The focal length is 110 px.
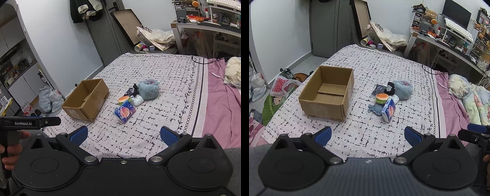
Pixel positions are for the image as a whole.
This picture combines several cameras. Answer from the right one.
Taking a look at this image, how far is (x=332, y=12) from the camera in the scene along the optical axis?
3.492ft

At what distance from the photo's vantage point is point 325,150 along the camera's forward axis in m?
0.068

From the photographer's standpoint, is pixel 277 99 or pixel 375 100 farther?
pixel 277 99

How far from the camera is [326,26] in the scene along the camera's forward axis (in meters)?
1.226

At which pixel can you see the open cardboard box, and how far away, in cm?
[327,93], 45.9 cm

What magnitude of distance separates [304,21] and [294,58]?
557mm

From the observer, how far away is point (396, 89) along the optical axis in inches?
18.01

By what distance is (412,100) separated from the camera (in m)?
0.475

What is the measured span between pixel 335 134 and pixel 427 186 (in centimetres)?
34.7

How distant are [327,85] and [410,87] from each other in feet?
1.222

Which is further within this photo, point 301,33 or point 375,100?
point 301,33

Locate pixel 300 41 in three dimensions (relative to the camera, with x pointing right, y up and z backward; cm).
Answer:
(-98.0, 85.1, -123.3)

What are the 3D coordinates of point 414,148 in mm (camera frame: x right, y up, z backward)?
(33, -34, -71)

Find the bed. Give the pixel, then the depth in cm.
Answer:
[369, 72], 60.1 cm

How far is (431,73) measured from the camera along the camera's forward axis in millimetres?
710

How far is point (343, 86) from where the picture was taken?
1.662 feet

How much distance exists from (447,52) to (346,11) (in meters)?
1.262

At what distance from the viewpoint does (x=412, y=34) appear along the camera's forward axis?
67.9 centimetres

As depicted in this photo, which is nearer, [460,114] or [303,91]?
[303,91]
